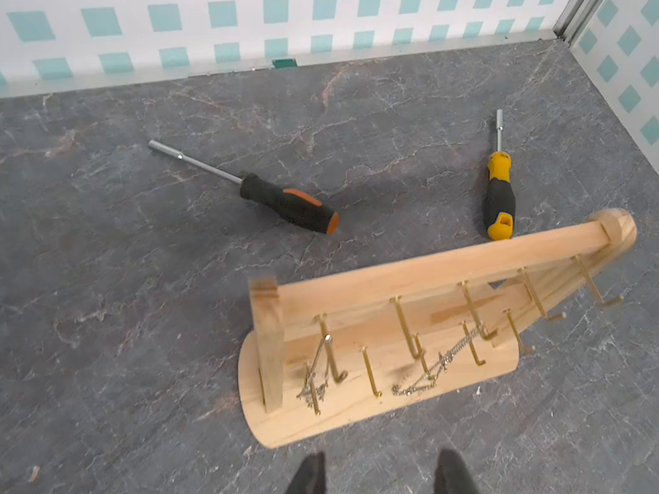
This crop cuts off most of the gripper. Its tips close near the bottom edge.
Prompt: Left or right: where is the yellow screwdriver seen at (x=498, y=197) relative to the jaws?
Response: Right

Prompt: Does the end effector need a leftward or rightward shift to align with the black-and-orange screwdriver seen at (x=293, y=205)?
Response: Left

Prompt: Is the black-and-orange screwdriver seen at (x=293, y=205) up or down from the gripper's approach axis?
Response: Down

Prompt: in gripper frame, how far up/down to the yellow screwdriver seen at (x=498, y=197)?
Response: 8.4 cm down

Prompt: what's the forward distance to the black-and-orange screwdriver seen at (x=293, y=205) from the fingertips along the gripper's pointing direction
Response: 31.3 cm

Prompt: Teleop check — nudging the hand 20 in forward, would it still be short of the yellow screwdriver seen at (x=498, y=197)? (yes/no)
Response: No

